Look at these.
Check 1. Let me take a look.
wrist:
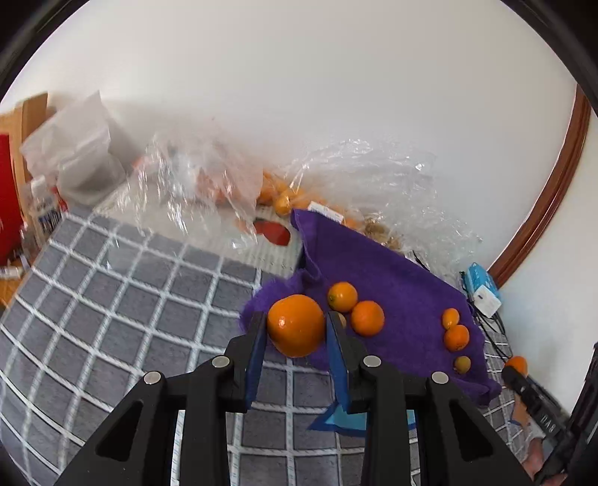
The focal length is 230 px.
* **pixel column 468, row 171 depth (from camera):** 38.2 centimeters.
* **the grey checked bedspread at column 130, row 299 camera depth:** 16.5 centimeters.
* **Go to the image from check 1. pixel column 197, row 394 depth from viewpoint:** 5.8 centimeters.
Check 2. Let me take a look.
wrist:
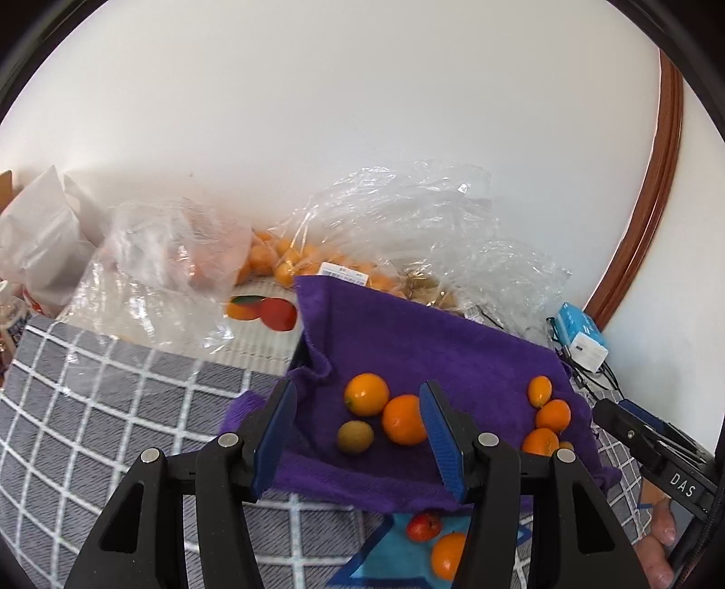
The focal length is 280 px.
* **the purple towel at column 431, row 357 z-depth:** 29.1 centimeters.
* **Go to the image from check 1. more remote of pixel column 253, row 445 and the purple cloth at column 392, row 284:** The purple cloth at column 392, row 284.
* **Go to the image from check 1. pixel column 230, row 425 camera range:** 12.8 centimeters.
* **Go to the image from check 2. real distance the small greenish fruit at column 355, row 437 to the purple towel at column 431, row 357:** 14.6 centimeters.
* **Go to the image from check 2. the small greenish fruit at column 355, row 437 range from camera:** 17.4 centimeters.
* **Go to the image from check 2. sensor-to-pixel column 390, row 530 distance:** 14.3 centimeters.
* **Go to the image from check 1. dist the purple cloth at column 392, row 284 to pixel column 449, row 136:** 33.4 centimeters.
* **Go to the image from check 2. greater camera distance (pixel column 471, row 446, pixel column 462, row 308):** Pixel column 462, row 308.
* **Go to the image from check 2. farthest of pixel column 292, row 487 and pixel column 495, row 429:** Pixel column 495, row 429.
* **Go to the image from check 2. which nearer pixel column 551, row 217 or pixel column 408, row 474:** Pixel column 408, row 474.
